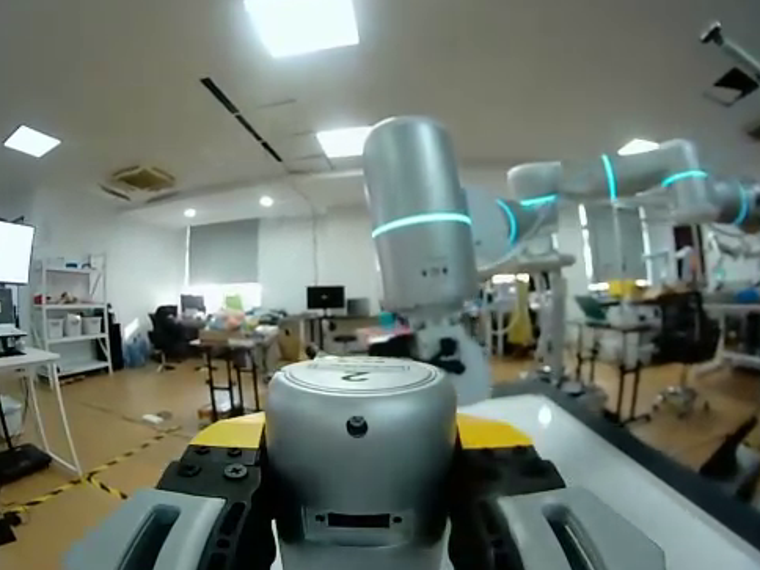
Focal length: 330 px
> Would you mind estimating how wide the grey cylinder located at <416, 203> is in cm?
9.2
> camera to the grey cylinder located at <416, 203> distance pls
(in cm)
29.3
